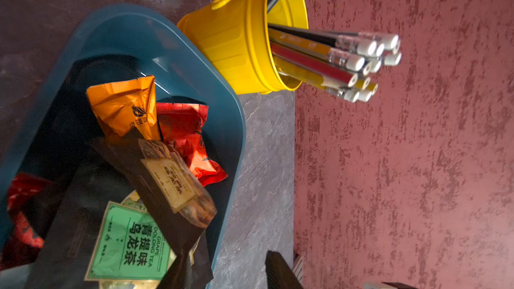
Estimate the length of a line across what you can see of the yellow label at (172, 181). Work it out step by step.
Actual size ≈ 3.6 cm
Opposite edges: (158, 159), (186, 203)
Apparent size = sqrt((186 - 158)^2 + (203 - 159)^2) = 52 px
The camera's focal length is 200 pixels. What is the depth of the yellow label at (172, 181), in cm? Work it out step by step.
Depth = focal length * actual size / apparent size = 200 * 3.6 / 52 = 13.8 cm
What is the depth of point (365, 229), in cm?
50.7
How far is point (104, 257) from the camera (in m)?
0.103
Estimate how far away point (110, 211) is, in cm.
11.0
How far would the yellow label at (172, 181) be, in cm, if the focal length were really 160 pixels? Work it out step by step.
Depth = focal length * actual size / apparent size = 160 * 3.6 / 52 = 11.1 cm
